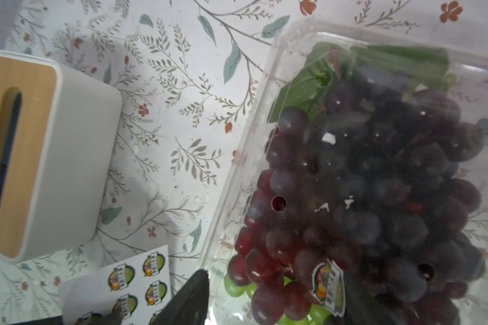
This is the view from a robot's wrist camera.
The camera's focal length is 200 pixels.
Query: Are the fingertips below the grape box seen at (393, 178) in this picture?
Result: Yes.
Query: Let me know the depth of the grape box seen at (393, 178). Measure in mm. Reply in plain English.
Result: 100 millimetres.
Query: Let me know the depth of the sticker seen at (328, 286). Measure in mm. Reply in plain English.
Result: 107 millimetres.
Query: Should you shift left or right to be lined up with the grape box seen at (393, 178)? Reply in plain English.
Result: Right, as far as I can tell.
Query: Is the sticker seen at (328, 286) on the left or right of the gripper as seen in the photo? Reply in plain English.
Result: Pretty sure it's right.
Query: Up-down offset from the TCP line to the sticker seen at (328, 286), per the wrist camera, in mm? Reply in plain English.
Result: About 12 millimetres down.
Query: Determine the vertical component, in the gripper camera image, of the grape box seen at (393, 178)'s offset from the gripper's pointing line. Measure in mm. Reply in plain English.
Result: Roughly 39 millimetres up.
